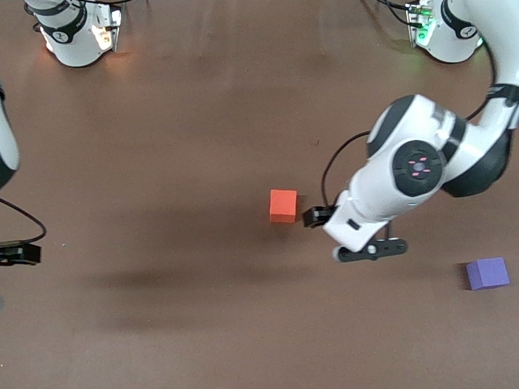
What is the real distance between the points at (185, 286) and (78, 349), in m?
0.271
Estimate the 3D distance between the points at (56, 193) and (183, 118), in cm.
37.7
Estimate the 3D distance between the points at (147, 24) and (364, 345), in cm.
106.6
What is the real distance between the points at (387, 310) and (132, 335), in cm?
58.6
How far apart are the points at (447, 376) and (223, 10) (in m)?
1.133
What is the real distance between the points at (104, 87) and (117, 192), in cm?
32.6
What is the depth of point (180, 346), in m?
1.025
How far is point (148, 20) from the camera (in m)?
1.347
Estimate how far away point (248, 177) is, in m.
1.166
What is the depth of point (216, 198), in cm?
114.7
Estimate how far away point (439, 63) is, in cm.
127.4
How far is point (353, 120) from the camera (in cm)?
122.0
